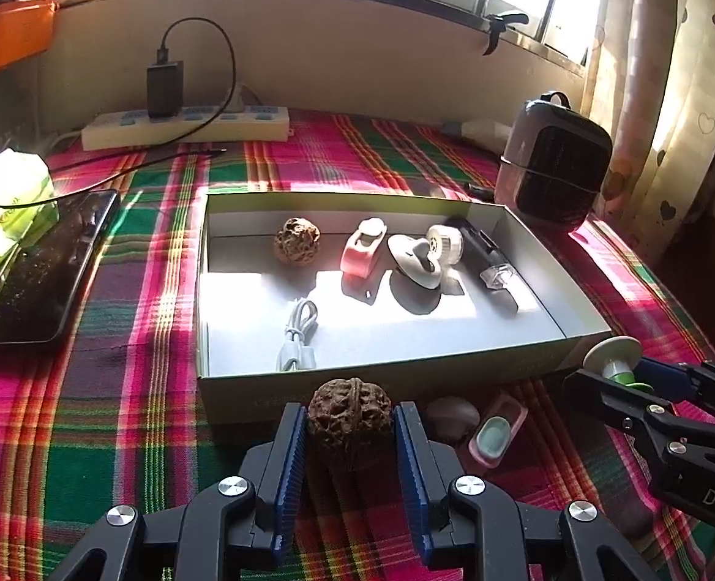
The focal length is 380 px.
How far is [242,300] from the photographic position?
0.685 feet

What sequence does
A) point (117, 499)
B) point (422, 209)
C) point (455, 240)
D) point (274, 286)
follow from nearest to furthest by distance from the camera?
point (117, 499)
point (274, 286)
point (455, 240)
point (422, 209)

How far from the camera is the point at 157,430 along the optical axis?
143 millimetres

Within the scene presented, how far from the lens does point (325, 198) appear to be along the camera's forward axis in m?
0.255

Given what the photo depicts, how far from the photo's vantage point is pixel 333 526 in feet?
0.425

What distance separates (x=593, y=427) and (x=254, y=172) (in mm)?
344

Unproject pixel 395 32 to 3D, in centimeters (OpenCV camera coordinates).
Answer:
(5.9, -39.2, 47.2)

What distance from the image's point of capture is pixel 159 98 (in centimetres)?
35.3

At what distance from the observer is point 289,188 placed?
32.3 cm

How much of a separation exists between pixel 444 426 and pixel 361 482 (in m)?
0.044

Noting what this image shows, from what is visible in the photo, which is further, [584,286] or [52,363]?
[584,286]

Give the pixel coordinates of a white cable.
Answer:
(298, 330)

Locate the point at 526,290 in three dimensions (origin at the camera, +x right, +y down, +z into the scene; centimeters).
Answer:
(13.3, -0.2, 27.7)

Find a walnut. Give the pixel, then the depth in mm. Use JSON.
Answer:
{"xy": [348, 412], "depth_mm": 108}

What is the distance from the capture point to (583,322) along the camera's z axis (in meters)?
0.229

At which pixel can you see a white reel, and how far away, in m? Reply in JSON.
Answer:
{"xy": [444, 242], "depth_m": 0.258}

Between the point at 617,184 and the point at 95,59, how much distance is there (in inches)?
30.84

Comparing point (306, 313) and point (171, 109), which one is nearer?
point (306, 313)

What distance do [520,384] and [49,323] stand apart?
273mm

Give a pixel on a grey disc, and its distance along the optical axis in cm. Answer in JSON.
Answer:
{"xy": [414, 265], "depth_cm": 23.6}

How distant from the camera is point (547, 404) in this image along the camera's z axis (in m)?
0.198

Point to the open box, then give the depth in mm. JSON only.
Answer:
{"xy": [251, 391], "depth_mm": 139}
